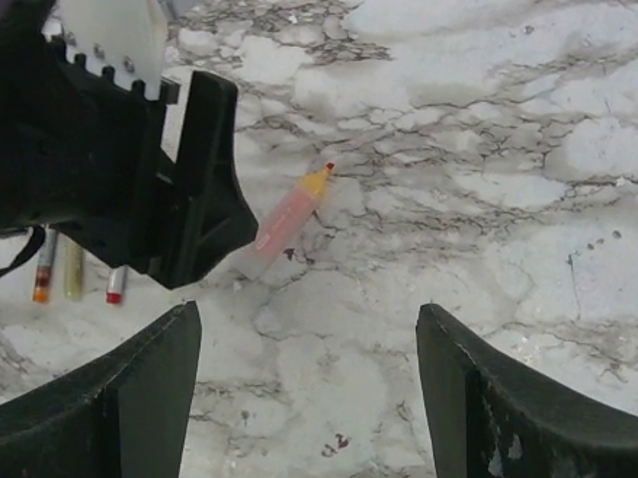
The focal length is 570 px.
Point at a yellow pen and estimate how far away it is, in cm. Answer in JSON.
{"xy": [297, 208], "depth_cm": 41.2}
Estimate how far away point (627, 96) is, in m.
0.40
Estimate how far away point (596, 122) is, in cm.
40.0
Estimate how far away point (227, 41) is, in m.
0.47
